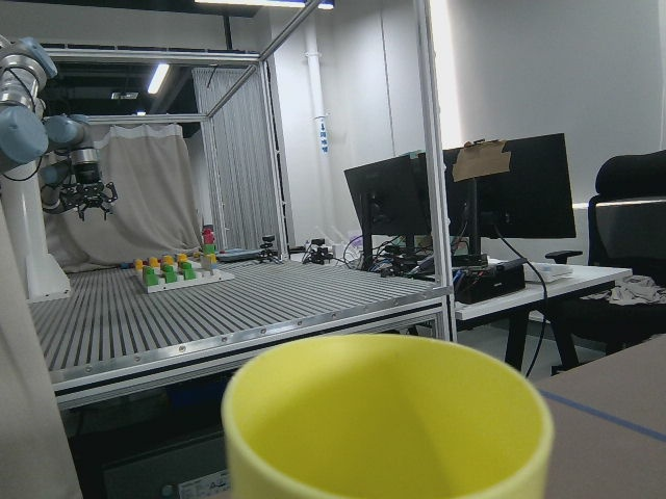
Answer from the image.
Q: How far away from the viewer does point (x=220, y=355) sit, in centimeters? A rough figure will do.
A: 94 centimeters
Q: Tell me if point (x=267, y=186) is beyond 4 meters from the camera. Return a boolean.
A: False
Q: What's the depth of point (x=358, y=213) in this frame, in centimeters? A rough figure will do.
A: 219 centimeters
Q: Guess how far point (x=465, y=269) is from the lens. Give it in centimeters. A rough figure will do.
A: 129 centimeters
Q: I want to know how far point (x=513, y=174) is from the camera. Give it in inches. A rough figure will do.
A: 60 inches
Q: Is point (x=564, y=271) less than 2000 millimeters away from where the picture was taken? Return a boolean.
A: True
